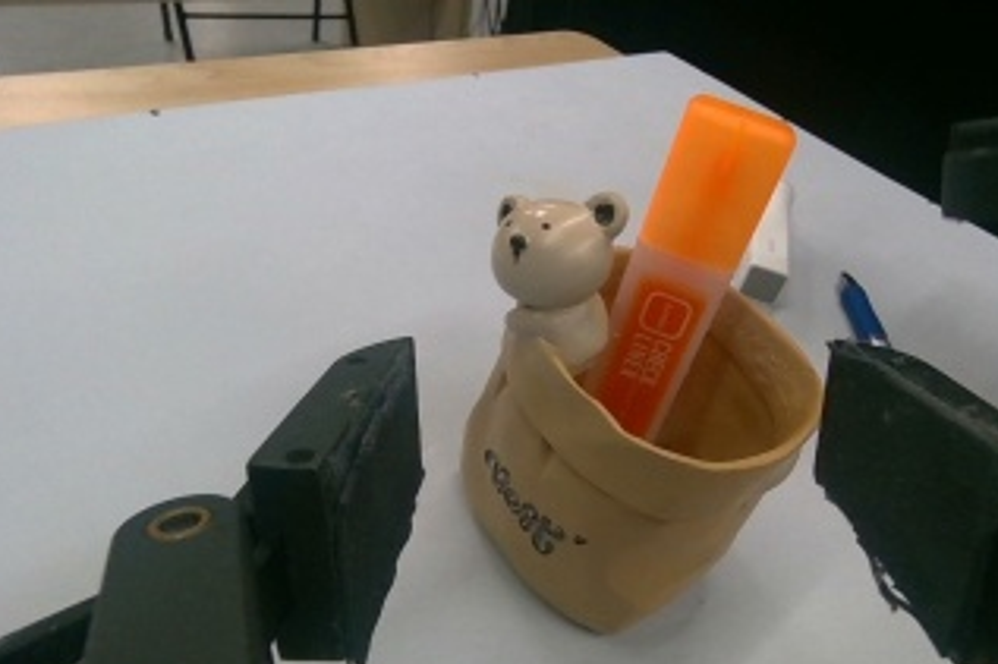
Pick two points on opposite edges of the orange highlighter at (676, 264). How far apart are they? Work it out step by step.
True size ≈ 2.5 cm
Edge pixels: (636, 249), (730, 286)
Apparent size = √((730 − 636)² + (286 − 249)²) = 101 px
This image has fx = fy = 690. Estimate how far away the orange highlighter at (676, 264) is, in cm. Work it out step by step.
Depth = focal length × true size ÷ apparent size = 690 × 2.5 ÷ 101 = 17.1 cm
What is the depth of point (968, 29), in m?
0.906
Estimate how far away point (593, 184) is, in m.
0.380
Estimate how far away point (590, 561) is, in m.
0.167
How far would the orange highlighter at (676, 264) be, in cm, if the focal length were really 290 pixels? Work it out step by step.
Depth = focal length × true size ÷ apparent size = 290 × 2.5 ÷ 101 = 7.2 cm
